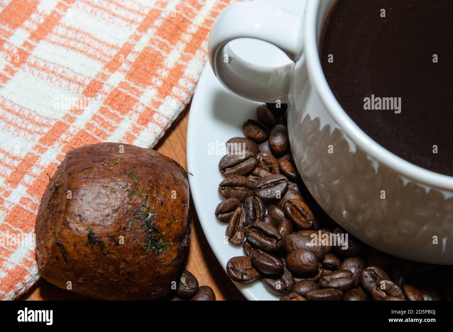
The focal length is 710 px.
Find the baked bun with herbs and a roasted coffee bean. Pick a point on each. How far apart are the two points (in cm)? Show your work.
Baked bun with herbs: at (114, 223), depth ~ 22.0 cm
Roasted coffee bean: at (304, 244), depth ~ 22.7 cm
Difference in the image plane ~ 6.0 cm
Depth difference = 22.7 - 22.0 = 0.7 cm
Straight-line distance = sqrt(difference in the image plane**2 + depth difference**2) = sqrt(6.0**2 + 0.7**2) = 6.0 cm
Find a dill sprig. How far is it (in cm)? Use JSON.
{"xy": [146, 219], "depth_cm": 22.3}
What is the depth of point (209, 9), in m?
0.28
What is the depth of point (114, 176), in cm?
22.4
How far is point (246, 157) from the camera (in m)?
0.24
